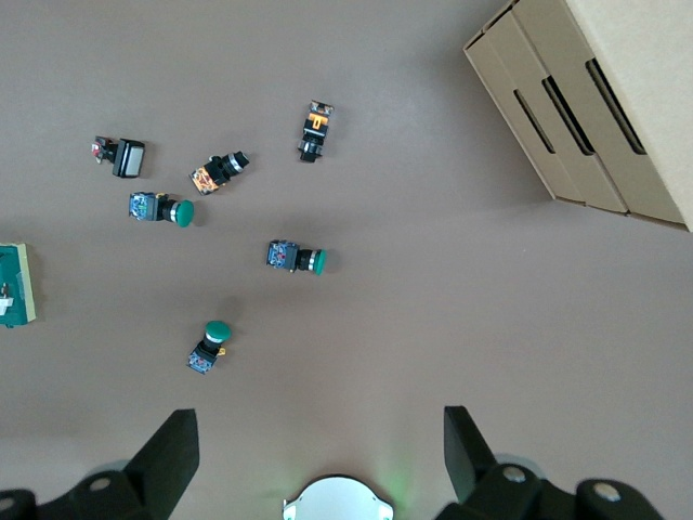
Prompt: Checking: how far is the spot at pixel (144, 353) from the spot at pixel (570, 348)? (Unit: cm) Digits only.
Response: 66.4

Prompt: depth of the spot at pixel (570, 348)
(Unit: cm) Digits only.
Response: 64.4

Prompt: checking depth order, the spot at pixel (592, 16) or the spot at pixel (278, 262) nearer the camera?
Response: spot at pixel (592, 16)

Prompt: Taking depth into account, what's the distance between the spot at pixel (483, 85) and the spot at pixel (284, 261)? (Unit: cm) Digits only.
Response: 35.6

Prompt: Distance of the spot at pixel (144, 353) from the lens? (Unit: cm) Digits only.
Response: 65.6

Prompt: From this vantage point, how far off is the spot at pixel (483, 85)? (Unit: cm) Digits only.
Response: 54.9

